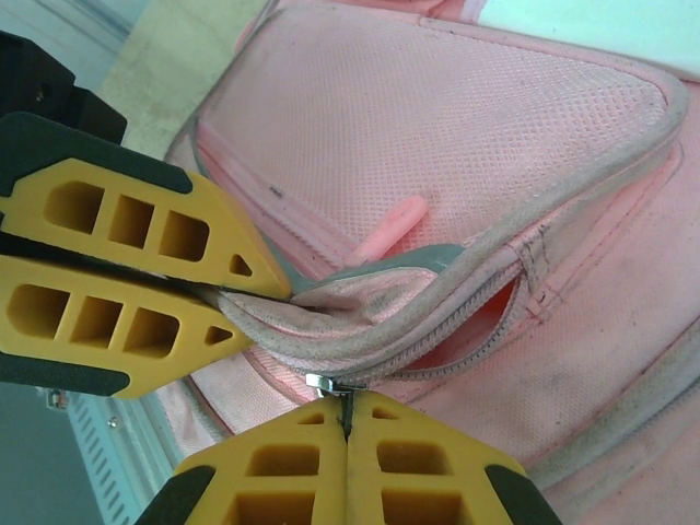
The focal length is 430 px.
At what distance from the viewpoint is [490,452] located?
0.067m

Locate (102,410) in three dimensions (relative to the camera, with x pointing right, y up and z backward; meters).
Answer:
(-0.223, -0.133, -0.377)

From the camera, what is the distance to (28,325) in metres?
0.088

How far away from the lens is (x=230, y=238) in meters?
0.105

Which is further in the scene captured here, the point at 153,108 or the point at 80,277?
the point at 153,108

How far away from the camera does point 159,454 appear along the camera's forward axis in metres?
0.325

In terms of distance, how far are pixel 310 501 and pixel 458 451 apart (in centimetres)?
2.5

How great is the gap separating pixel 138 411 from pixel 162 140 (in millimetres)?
261

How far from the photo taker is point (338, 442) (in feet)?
0.231

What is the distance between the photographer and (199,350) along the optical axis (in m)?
0.105

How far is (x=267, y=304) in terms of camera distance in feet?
0.346

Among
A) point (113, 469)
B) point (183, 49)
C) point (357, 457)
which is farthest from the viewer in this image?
point (183, 49)

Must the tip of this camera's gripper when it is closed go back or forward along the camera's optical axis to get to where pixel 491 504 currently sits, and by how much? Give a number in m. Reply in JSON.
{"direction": "back", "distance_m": 0.039}

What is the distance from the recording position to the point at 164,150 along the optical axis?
0.426 metres

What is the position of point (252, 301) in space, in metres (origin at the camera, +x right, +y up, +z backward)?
(-0.024, -0.010, -0.104)

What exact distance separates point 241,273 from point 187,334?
1.9cm

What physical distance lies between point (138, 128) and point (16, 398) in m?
0.324

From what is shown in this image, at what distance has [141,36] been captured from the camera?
0.518 meters

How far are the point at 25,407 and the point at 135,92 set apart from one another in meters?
0.365

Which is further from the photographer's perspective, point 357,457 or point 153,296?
point 153,296

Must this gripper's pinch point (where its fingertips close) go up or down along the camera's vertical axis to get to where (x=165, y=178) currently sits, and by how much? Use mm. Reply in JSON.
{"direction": "up", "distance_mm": 55}

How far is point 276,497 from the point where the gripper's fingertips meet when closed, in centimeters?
3.7

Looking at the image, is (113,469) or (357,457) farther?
(113,469)

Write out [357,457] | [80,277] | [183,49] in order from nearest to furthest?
[357,457], [80,277], [183,49]

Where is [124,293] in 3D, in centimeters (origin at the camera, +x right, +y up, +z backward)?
(-5.0, -0.7, -9.3)

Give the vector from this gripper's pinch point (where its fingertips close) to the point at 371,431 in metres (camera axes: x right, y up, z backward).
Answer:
(0.002, 0.006, 0.020)
